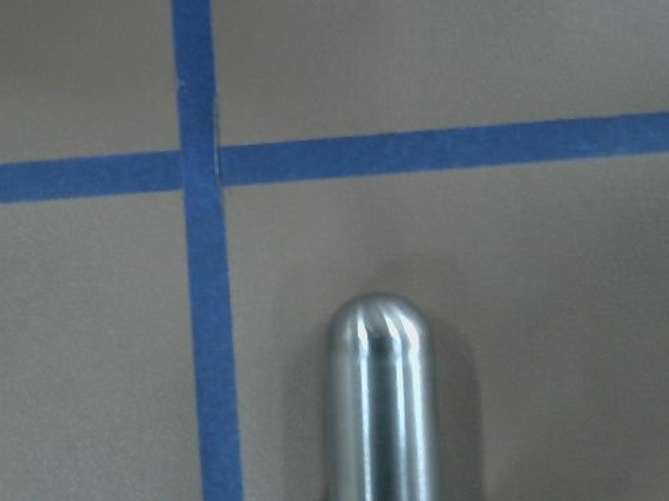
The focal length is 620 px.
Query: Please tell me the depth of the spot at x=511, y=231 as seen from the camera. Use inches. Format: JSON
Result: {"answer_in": 6.0}
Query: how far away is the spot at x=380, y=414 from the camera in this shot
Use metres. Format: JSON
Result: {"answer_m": 0.141}
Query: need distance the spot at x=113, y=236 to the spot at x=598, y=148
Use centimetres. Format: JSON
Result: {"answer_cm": 12.2}
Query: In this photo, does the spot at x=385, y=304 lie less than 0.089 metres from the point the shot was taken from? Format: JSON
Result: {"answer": false}
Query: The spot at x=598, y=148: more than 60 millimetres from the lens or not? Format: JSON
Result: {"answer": true}
